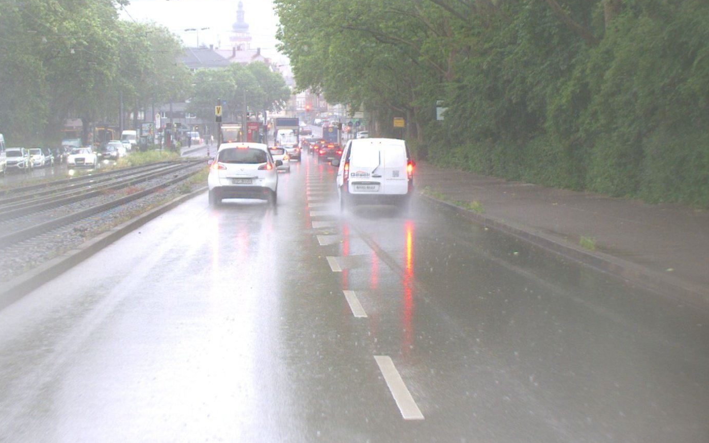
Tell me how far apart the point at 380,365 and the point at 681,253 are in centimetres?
1069

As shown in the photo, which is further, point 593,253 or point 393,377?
point 593,253

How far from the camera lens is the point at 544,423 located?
384 inches

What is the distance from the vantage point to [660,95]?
1541 inches

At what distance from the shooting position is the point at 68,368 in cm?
1198

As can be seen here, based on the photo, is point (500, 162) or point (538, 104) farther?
point (500, 162)

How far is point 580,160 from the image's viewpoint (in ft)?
176

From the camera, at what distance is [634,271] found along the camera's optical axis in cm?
2134

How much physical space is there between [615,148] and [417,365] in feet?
116

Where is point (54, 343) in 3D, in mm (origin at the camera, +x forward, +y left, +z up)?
(13357, 2268, -916)

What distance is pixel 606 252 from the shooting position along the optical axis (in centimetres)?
2380

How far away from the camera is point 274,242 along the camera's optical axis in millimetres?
45316

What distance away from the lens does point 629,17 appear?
157 feet

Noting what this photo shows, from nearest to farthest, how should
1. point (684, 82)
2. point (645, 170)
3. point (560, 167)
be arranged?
point (684, 82)
point (645, 170)
point (560, 167)

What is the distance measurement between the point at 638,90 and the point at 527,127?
21720 mm

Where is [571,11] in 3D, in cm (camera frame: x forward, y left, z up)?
(5050, -618, 594)

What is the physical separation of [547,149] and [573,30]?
11.0 m

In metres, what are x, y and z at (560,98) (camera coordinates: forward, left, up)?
(58.77, -6.81, 4.06)

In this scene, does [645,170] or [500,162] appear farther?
[500,162]

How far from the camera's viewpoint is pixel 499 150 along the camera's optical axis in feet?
256

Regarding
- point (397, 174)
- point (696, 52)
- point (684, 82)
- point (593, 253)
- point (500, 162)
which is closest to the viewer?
point (593, 253)

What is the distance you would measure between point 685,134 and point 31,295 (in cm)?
2396

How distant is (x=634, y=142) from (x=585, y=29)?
7501mm
